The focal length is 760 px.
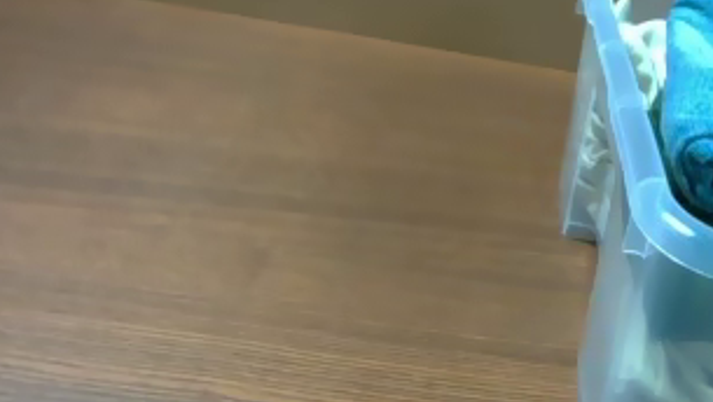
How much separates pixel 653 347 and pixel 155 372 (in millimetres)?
199

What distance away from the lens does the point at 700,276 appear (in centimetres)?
19.5

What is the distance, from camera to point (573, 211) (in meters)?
0.411

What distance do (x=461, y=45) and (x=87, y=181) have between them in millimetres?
308

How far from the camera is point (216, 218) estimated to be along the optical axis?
0.409 meters

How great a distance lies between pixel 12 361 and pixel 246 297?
9.3 cm

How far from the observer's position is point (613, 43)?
29.8cm

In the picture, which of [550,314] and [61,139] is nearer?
[550,314]

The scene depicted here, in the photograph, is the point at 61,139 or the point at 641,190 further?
the point at 61,139

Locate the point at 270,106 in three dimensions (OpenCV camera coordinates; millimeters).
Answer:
(-53, -61, 510)

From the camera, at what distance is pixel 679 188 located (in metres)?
0.237

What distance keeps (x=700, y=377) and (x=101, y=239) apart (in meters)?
0.284

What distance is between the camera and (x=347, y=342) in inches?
13.40

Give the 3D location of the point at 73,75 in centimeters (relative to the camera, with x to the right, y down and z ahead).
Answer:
(-17.4, -7.9, 52.4)

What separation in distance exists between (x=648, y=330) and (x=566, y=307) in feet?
0.486

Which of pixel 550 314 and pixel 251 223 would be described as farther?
pixel 251 223

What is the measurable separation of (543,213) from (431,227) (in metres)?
0.071

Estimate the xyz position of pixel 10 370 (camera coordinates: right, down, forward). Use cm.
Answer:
(-13.0, 6.6, 32.0)

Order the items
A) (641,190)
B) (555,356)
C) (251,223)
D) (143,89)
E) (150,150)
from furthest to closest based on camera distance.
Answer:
(143,89)
(150,150)
(251,223)
(555,356)
(641,190)

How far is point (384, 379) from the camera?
323mm

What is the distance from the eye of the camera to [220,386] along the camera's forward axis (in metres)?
0.318

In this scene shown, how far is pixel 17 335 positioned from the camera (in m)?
0.335

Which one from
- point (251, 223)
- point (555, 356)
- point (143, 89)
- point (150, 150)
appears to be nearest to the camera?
point (555, 356)
